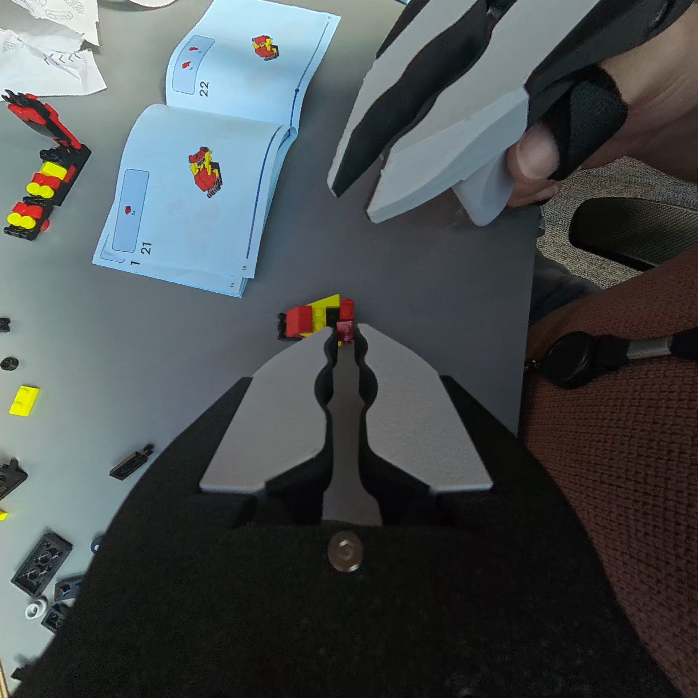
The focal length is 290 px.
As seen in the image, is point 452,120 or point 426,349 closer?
point 452,120

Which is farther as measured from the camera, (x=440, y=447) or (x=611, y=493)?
(x=611, y=493)

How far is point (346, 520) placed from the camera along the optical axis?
0.532 ft

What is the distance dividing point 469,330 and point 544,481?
0.135m

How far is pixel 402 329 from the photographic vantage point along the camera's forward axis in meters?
0.188

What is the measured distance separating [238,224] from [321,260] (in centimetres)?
5.7

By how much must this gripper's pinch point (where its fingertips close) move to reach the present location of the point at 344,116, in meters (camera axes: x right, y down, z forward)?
(-0.003, -0.169, 0.082)

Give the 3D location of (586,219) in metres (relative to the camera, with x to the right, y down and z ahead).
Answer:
(0.277, -0.151, 0.341)

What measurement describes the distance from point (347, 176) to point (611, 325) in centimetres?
16.7

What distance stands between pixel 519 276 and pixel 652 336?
0.078 meters

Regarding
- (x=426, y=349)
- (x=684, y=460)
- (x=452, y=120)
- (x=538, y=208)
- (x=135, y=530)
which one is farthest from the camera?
(x=538, y=208)

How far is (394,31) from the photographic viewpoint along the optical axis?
121mm

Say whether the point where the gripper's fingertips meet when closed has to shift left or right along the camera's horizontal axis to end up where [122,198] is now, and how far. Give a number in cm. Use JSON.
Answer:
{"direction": "left", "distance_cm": 14.9}

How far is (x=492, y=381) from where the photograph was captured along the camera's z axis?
0.182m

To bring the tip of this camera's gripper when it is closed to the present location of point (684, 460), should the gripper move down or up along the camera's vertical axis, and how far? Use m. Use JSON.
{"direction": "down", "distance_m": 0.053}

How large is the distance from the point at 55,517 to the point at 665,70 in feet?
1.150

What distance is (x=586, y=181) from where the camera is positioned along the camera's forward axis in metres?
1.082

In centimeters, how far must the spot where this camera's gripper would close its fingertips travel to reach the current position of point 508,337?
11.2

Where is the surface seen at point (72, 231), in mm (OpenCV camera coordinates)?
(-188, -80, 198)

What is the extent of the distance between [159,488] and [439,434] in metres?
0.065

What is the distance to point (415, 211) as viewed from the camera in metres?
0.208

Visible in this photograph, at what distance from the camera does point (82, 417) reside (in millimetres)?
171

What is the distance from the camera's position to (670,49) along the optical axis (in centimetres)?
11.2

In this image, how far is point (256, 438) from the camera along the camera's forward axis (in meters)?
0.074

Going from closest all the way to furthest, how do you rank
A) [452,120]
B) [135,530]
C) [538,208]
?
[135,530] < [452,120] < [538,208]

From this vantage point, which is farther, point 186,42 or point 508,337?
point 186,42

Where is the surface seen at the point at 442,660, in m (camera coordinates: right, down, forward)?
(0.012, 0.041, 0.039)
